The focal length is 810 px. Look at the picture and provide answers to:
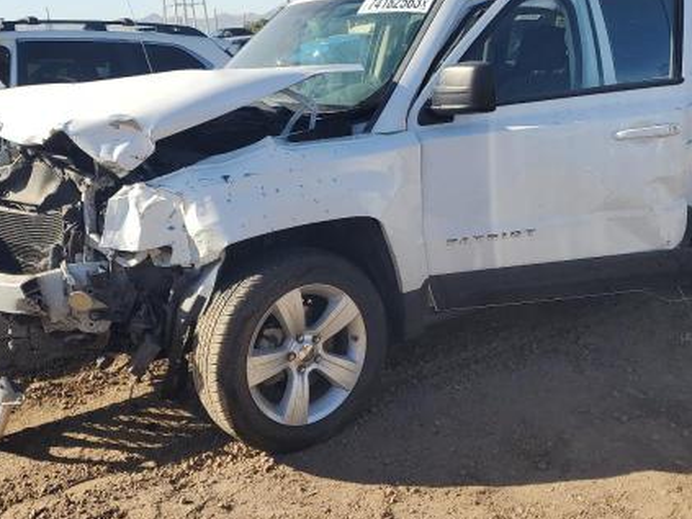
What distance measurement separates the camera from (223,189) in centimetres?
308

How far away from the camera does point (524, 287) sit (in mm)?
3936

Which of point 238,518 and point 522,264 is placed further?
point 522,264

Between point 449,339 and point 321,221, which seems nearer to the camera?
point 321,221

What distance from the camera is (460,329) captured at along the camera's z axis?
15.3ft

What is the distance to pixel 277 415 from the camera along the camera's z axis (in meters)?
3.34

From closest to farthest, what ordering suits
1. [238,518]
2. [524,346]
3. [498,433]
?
1. [238,518]
2. [498,433]
3. [524,346]

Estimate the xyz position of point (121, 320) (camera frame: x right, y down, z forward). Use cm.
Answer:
(-90, 24, 327)

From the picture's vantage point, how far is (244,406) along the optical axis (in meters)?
3.20

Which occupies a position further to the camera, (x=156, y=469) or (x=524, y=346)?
(x=524, y=346)

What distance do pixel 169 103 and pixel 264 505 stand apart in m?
1.60

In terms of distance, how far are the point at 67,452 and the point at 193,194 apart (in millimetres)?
1339

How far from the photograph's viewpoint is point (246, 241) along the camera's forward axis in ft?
10.9

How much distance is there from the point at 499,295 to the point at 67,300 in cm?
196

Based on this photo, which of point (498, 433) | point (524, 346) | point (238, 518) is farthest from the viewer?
point (524, 346)

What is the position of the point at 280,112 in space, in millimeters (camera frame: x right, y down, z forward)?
(-306, -689, 3772)

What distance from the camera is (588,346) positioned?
4416mm

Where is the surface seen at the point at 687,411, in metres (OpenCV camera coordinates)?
(1.57, 0.70, 3.71)

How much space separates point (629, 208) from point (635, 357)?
0.80 m

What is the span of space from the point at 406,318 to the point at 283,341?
2.04 ft

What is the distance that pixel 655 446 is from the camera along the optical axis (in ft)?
11.3

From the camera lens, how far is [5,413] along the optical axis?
3.15 meters

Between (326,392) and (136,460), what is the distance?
85 cm
